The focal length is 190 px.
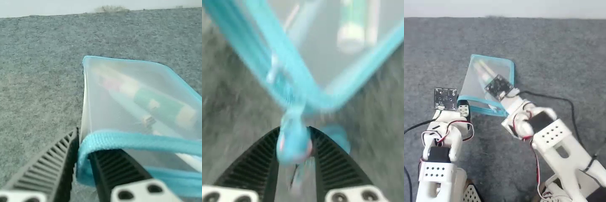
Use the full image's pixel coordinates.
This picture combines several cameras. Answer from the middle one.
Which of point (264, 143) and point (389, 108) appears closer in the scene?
point (264, 143)

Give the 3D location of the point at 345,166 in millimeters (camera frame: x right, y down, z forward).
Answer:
(21, 32, 92)

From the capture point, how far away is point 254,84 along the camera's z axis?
193 millimetres

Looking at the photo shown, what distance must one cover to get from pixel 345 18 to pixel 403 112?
0.118m

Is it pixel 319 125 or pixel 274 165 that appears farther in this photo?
pixel 319 125

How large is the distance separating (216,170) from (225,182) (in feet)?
0.430

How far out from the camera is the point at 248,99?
7.59 inches

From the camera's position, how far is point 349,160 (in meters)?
0.096

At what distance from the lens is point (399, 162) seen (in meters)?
0.205

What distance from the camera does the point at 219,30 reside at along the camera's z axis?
19.1 cm

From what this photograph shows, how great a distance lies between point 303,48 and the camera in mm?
194

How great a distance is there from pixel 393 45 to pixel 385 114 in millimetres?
75

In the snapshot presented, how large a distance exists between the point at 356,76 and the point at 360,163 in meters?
0.093

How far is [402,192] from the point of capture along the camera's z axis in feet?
0.674

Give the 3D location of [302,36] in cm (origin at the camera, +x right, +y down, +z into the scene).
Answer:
(0.0, -6.6, 19.4)

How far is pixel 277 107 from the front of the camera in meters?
0.195

